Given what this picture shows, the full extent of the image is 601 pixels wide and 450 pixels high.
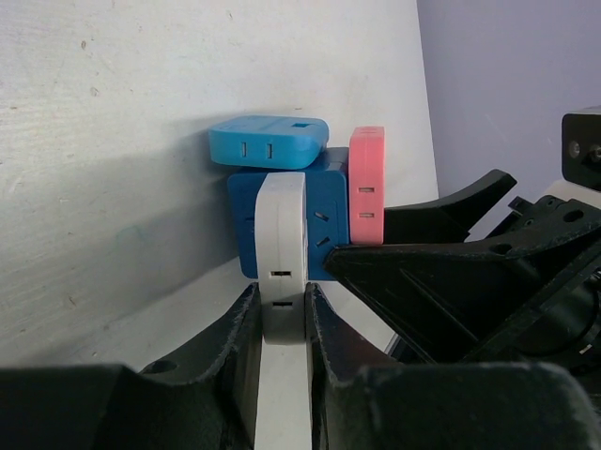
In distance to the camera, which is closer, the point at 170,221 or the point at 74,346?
the point at 74,346

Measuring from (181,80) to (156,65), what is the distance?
15 millimetres

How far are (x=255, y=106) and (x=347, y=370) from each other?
0.209 meters

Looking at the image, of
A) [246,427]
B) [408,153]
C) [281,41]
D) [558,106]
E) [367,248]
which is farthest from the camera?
[558,106]

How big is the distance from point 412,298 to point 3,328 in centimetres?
16.4

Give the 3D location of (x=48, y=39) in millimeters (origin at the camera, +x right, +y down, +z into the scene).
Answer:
(-100, -73, 141)

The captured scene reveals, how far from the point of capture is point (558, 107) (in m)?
0.567

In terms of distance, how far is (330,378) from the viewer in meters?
0.061

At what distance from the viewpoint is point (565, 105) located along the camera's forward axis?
0.562 metres

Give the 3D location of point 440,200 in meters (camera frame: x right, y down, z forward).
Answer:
(0.091, -0.019, 0.248)

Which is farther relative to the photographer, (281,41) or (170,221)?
(281,41)

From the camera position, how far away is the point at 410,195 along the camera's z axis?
519mm

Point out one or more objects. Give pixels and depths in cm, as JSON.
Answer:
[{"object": "socket", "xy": [329, 211], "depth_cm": 17.4}, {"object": "plug", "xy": [283, 235], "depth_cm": 12.7}, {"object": "light-blue panel", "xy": [268, 142], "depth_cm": 16.7}]

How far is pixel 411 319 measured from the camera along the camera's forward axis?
178 mm

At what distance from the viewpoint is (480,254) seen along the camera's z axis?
161mm

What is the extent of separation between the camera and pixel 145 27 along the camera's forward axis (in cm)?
17.5

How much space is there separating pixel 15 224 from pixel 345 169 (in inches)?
5.24

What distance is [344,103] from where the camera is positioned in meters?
0.352
